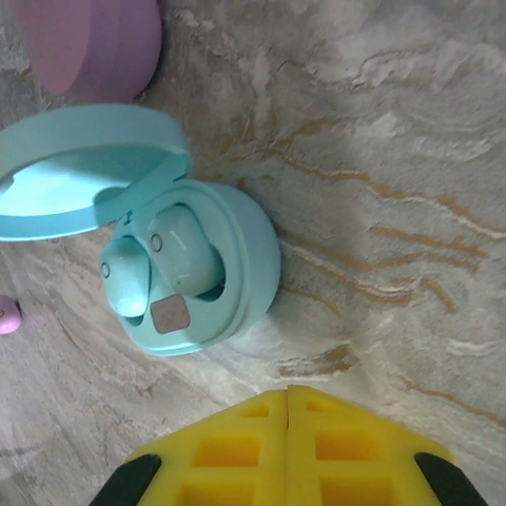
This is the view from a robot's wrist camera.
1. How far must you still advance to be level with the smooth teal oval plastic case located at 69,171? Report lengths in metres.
The axial distance from the jaws to the smooth teal oval plastic case located at 69,171 is 0.024 metres.
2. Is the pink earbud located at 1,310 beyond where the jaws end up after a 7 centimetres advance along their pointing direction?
Yep.
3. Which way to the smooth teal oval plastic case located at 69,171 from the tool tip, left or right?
From the hand's current position, the smooth teal oval plastic case located at 69,171 is to the left.
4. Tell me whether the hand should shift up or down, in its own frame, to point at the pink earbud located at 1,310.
In the tool frame, the vertical direction toward the pink earbud located at 1,310 is down.
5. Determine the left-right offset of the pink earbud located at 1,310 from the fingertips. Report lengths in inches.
Centering the tool tip on the pink earbud located at 1,310 calls for a sideways translation of 5.8 inches to the left.
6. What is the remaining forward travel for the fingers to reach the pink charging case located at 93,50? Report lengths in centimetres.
In the pointing direction, the distance still to close between the jaws and the pink charging case located at 93,50 is 4.6 centimetres.
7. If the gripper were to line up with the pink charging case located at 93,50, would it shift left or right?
Measured against the claw, the pink charging case located at 93,50 lies left.
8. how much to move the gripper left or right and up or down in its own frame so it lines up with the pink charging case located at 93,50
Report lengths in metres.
To line the gripper up with the pink charging case located at 93,50 in its own frame, it should move 0.049 metres to the left and 0.074 metres up.
